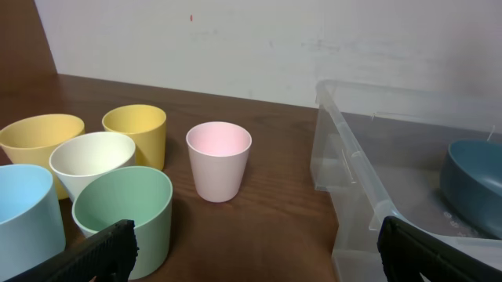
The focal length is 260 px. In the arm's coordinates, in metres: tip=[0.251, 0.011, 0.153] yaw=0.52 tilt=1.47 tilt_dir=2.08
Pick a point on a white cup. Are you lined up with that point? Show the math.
White cup: at (98, 152)
Where the gripper would land if lowered straight down: below the image
Gap right in the image: about -0.167 m
Gap up in the image: about 0.176 m
Image right, in the arm's axes = (cos(yaw), sin(yaw)) = (cos(0.52), sin(0.52)) = (0.868, 0.497)
Image up, in the arm's axes = (-sin(yaw), cos(yaw)) = (-0.497, 0.868)
Move = gap right * image right + gap up * image up = -0.167 * (0.868, 0.497) + 0.176 * (-0.497, 0.868) = (-0.232, 0.070) m
New position = tip + move = (0.251, 0.011) + (-0.232, 0.070) = (0.019, 0.081) m
Length of the move = sqrt((-0.232)^2 + 0.070^2) = 0.242 m
Lined up (within 0.02 m)? 0.242 >= 0.02, so no
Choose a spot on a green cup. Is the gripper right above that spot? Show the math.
Green cup: at (128, 194)
Where the gripper would land if lowered straight down: below the image
Gap right in the image: about -0.112 m
Gap up in the image: about 0.123 m
Image right, in the arm's axes = (cos(yaw), sin(yaw)) = (cos(0.52), sin(0.52)) = (0.868, 0.497)
Image up, in the arm's axes = (-sin(yaw), cos(yaw)) = (-0.497, 0.868)
Move = gap right * image right + gap up * image up = -0.112 * (0.868, 0.497) + 0.123 * (-0.497, 0.868) = (-0.158, 0.051) m
New position = tip + move = (0.251, 0.011) + (-0.158, 0.051) = (0.093, 0.062) m
Length of the move = sqrt((-0.158)^2 + 0.051^2) = 0.166 m
Lined up (within 0.02 m)? 0.166 >= 0.02, so no
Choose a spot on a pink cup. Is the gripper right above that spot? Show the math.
Pink cup: at (218, 140)
Where the gripper would land if lowered straight down: below the image
Gap right in the image: about -0.035 m
Gap up in the image: about 0.227 m
Image right, in the arm's axes = (cos(yaw), sin(yaw)) = (cos(0.52), sin(0.52)) = (0.868, 0.497)
Image up, in the arm's axes = (-sin(yaw), cos(yaw)) = (-0.497, 0.868)
Move = gap right * image right + gap up * image up = -0.035 * (0.868, 0.497) + 0.227 * (-0.497, 0.868) = (-0.143, 0.180) m
New position = tip + move = (0.251, 0.011) + (-0.143, 0.180) = (0.108, 0.191) m
Length of the move = sqrt((-0.143)^2 + 0.180^2) = 0.230 m
Lined up (within 0.02 m)? 0.230 >= 0.02, so no
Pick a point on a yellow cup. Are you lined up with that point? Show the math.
Yellow cup: at (35, 134)
Where the gripper would land if lowered straight down: below the image
Gap right in the image: about -0.253 m
Gap up in the image: about 0.199 m
Image right, in the arm's axes = (cos(yaw), sin(yaw)) = (cos(0.52), sin(0.52)) = (0.868, 0.497)
Image up, in the arm's axes = (-sin(yaw), cos(yaw)) = (-0.497, 0.868)
Move = gap right * image right + gap up * image up = -0.253 * (0.868, 0.497) + 0.199 * (-0.497, 0.868) = (-0.319, 0.047) m
New position = tip + move = (0.251, 0.011) + (-0.319, 0.047) = (-0.068, 0.058) m
Length of the move = sqrt((-0.319)^2 + 0.047^2) = 0.322 m
Lined up (within 0.02 m)? 0.322 >= 0.02, so no
